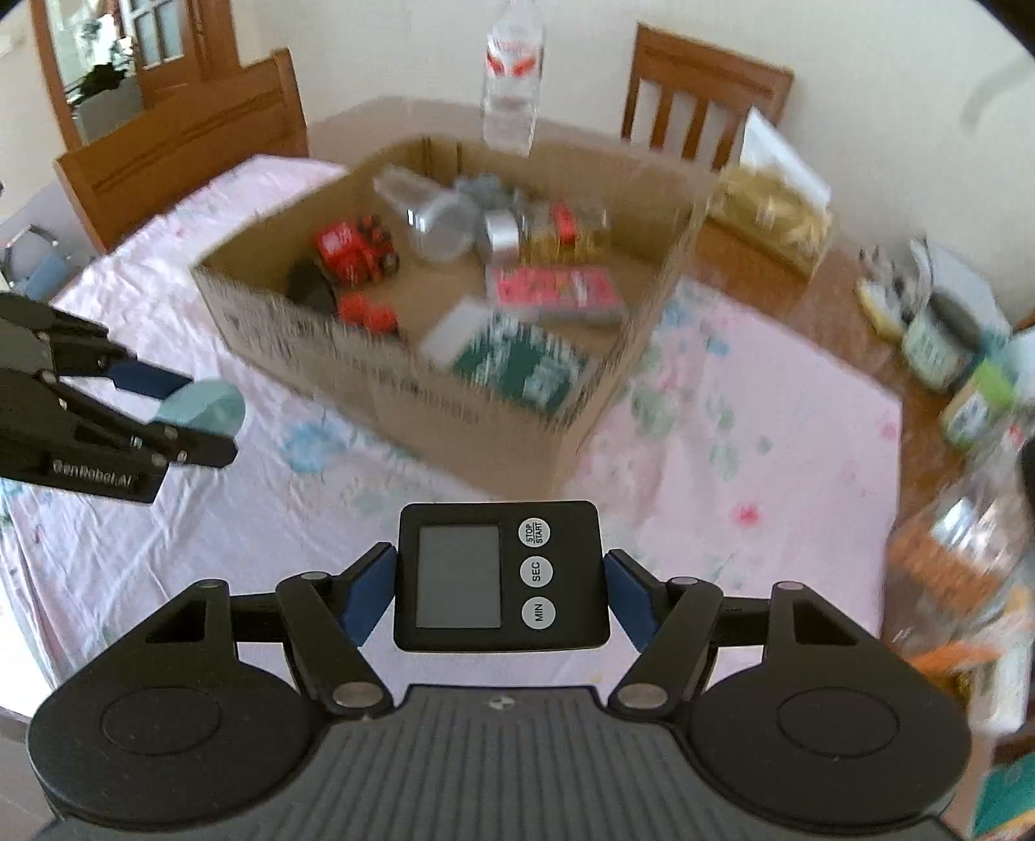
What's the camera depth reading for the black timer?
12.5 centimetres.
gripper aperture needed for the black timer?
5.7 centimetres.
